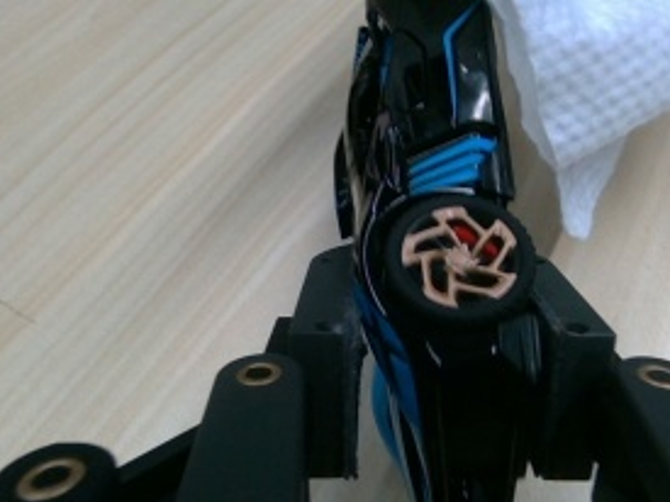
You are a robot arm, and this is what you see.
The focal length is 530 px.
Camera distance of the black-and-blue toy car @ 437,154 in centimetres? Format: JSON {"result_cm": 9.4}
depth of the spot at 486,149
Report lengths in centimetres. Format: JSON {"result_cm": 9.2}
Of the spot at 113,327 and the spot at 437,261, which one is farther from the camera? Format: JSON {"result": "spot at 113,327"}
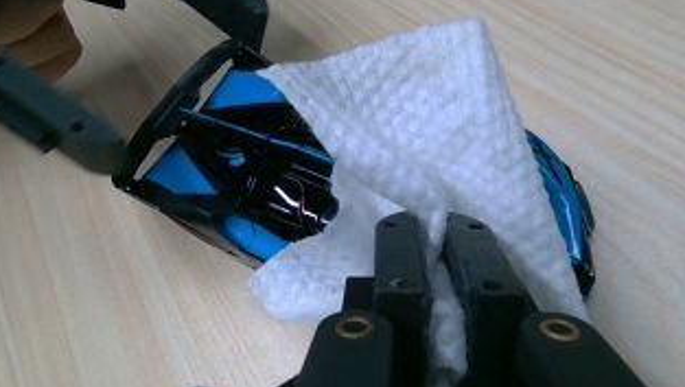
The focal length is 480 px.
Camera distance of the spot at 653,57 in centimetres? Format: JSON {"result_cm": 15.0}
depth of the spot at 519,68
Report lengths in centimetres. Format: JSON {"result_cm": 16.8}
Of the spot at 305,366 and the white wipe @ 432,108, which one is farther from the camera? Format: JSON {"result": "white wipe @ 432,108"}
